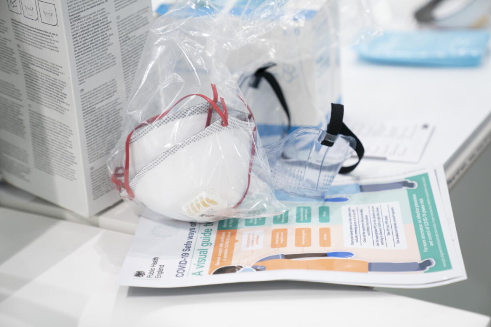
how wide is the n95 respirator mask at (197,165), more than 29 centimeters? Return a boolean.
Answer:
False
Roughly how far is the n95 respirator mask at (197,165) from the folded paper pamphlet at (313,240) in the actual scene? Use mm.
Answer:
~121 millimeters.
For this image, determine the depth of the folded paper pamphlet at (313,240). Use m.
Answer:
~0.655 meters.
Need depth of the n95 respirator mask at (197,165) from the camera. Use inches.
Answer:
~25.3 inches.
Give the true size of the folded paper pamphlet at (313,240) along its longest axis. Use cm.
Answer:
~28.7 centimeters.
